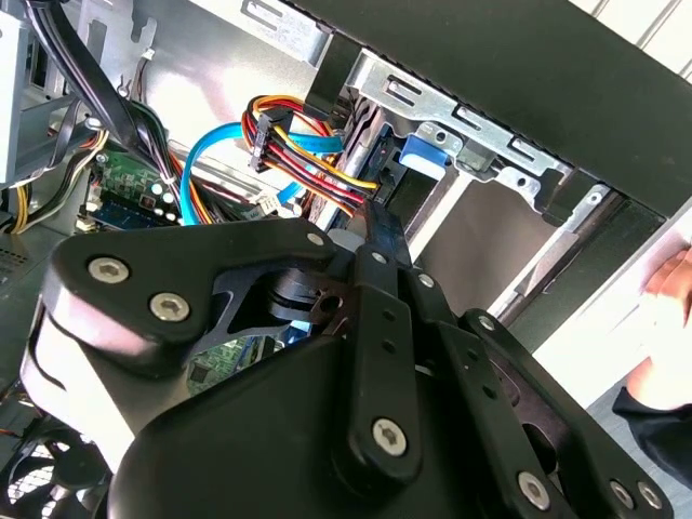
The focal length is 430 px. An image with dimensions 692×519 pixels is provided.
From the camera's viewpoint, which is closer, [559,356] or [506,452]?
[506,452]

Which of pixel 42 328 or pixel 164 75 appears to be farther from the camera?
pixel 164 75

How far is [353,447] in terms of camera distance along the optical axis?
6.1cm

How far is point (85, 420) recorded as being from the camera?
71mm

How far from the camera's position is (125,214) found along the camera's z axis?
1.031ft

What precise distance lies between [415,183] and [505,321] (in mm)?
69

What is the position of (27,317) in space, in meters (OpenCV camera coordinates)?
(-0.254, 0.048, 0.339)

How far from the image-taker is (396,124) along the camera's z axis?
158mm

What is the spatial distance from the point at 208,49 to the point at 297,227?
0.227m

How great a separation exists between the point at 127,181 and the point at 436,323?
291 mm

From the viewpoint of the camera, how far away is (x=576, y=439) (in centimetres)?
8.9

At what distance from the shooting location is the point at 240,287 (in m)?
0.096

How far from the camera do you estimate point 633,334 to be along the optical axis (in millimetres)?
401

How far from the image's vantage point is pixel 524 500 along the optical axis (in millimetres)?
64

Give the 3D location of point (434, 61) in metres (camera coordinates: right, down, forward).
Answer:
(0.026, -0.058, 0.125)

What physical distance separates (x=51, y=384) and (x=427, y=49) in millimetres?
123

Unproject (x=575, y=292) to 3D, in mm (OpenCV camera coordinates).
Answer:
(90, 14, 165)

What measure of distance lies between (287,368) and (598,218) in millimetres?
132

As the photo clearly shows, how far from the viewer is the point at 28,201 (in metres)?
0.304

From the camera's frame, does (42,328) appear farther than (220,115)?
No

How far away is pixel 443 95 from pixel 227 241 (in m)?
0.084

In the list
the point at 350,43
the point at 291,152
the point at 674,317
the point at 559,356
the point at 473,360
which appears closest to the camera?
the point at 473,360

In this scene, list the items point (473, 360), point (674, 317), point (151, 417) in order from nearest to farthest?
point (151, 417), point (473, 360), point (674, 317)
